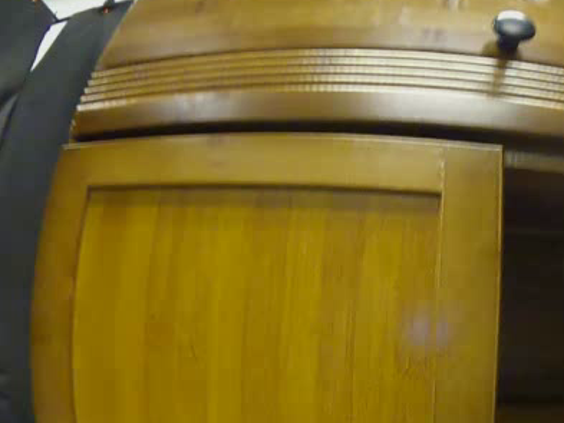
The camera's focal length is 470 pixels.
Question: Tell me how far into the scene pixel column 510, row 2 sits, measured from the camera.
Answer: 279 millimetres.

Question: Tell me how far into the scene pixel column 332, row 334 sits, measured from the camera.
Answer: 243 millimetres.

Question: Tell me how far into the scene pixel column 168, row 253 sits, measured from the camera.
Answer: 286 millimetres.

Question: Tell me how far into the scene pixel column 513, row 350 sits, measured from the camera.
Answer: 566 millimetres.

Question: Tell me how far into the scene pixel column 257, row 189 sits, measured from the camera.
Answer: 279 millimetres.

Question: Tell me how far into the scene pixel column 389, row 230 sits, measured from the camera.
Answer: 250 millimetres.

